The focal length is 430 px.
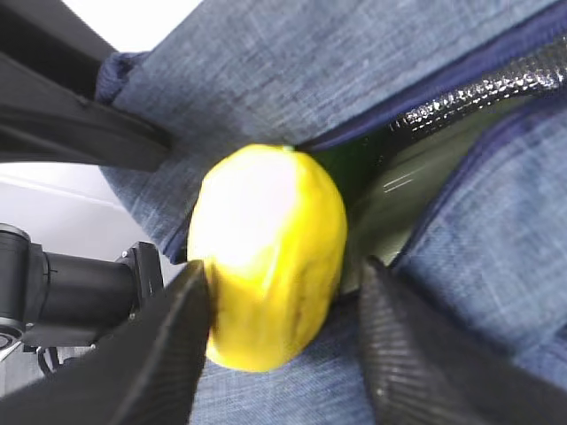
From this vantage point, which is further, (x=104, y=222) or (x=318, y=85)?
(x=104, y=222)

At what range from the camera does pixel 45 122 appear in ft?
0.360

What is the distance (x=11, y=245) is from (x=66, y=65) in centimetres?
35.7

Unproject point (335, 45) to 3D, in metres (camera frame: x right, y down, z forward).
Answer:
(0.010, -0.031, 0.088)

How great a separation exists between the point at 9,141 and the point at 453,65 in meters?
0.109

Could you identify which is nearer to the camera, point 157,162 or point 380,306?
point 380,306

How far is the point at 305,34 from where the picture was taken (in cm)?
8.9

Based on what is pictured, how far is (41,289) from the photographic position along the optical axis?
40.8 centimetres

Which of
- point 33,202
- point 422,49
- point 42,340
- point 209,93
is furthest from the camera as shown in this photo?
point 33,202

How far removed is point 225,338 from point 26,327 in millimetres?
368

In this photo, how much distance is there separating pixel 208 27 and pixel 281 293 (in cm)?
6.3

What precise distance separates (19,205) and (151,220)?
807 millimetres

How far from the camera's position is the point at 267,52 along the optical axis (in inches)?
3.70

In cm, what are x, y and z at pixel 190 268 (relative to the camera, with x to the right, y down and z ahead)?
(-2.4, 1.8, 10.7)

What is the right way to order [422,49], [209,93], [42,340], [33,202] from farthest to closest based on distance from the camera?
[33,202] → [42,340] → [209,93] → [422,49]

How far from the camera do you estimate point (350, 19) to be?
8.4 cm

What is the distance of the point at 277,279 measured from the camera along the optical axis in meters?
0.105

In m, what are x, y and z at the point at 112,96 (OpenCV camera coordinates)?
(-0.045, -0.026, 0.114)

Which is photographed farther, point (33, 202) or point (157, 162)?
point (33, 202)

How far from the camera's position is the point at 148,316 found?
8.6 cm

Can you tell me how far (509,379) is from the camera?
6.6 cm

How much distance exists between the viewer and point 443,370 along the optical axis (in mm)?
69

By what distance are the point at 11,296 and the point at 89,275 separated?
2.97 inches
